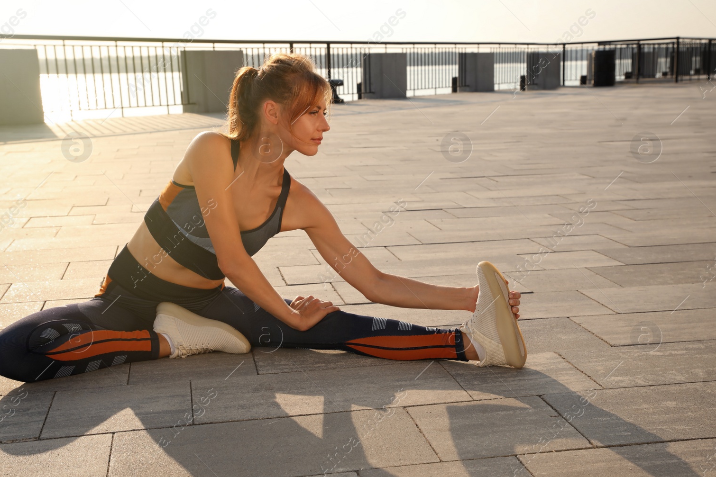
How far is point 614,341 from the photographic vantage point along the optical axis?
120 inches

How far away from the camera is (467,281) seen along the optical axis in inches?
155

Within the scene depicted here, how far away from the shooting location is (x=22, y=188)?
683 centimetres

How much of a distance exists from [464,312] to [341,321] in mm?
811

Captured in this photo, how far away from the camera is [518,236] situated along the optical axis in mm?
4904

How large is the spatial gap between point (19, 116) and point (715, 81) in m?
22.8

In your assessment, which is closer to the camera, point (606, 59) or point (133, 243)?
point (133, 243)

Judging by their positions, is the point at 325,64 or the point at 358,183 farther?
the point at 325,64

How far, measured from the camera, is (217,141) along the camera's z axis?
2679mm

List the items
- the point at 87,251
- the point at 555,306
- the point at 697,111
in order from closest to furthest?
the point at 555,306
the point at 87,251
the point at 697,111

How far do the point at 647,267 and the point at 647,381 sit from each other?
167 centimetres

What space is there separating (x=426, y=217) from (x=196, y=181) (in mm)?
3118

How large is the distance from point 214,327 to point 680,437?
5.84 feet

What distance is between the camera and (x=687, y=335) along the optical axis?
3.10 m

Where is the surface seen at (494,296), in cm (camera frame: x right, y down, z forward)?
(53, 22, 271)

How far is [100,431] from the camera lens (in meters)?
2.28

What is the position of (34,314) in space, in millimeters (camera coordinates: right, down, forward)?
(-1215, 285, 2652)

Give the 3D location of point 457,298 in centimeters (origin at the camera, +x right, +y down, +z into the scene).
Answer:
(42, 25, 294)

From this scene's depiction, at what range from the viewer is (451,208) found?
588cm

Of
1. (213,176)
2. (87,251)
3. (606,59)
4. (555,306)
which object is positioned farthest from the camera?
(606,59)

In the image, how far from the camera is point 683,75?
87.2ft

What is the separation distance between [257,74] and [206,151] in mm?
352
